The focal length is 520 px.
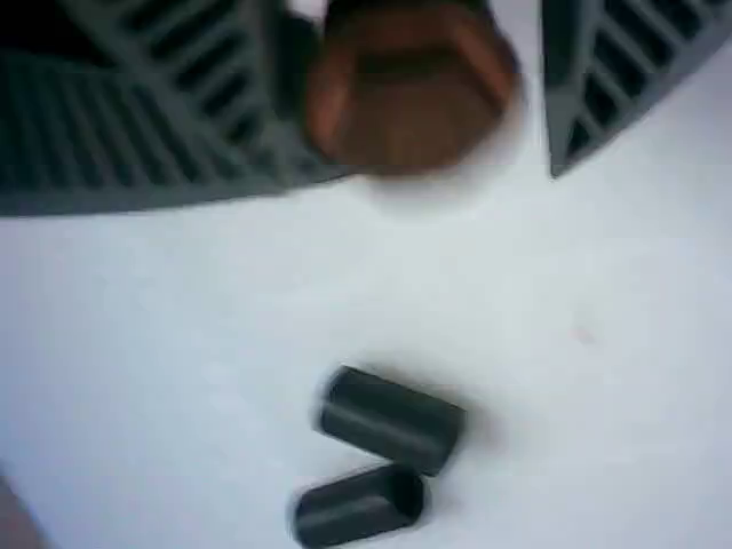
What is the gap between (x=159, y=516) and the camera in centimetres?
18.0

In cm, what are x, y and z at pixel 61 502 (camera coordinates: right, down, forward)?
(-9.6, 7.7, 17.1)

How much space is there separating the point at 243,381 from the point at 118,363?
0.05m

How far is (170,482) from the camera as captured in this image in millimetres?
185

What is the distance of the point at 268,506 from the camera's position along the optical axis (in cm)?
19.4

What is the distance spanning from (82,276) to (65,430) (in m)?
0.06

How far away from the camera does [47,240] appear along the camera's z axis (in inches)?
7.88

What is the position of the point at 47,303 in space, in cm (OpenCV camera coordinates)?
(-11.3, 1.3, 19.2)

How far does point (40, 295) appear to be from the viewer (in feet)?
0.63

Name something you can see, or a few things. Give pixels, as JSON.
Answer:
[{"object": "bolt", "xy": [406, 98]}, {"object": "sleeve", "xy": [394, 418]}]

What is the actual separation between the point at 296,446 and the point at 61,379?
90 millimetres

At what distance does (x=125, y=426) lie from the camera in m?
0.19

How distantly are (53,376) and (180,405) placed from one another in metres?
0.04

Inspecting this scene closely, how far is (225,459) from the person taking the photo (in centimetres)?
19.5

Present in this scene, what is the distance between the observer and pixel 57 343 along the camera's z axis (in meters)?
0.19
